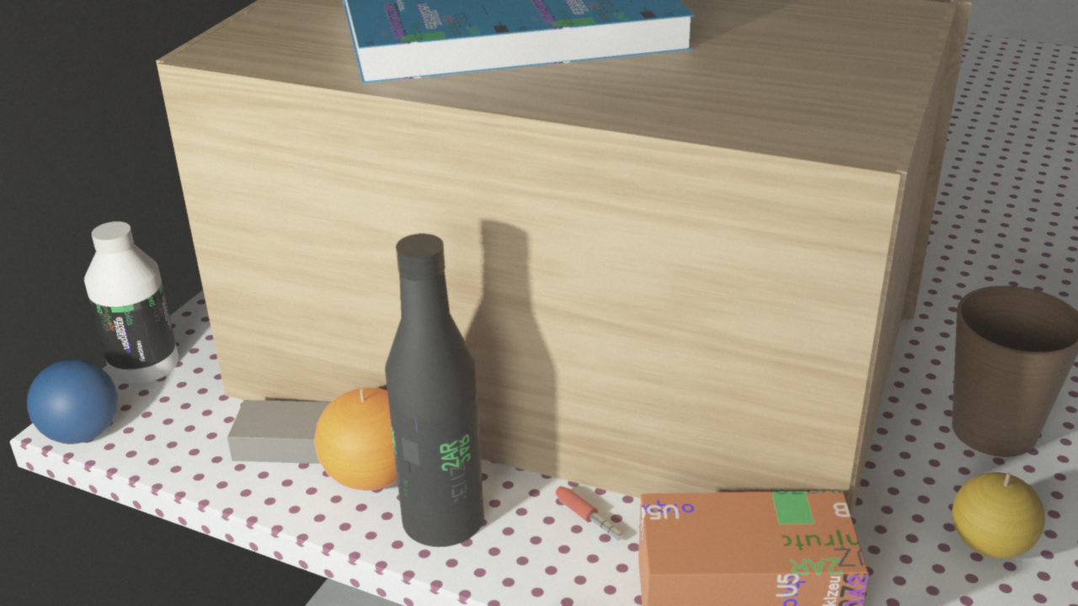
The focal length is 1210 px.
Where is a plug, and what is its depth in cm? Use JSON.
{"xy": [585, 511], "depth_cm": 86.7}
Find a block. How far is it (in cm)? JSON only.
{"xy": [275, 432], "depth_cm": 92.6}
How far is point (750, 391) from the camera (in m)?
0.803
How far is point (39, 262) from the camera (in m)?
1.223
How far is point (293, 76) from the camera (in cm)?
82.1
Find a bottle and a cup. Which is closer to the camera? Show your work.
Bottle: at (130, 307), depth ≈ 98.2 cm
Cup: at (1005, 378), depth ≈ 87.4 cm
Compare the depths: 87.4 < 98.2
Closer: cup
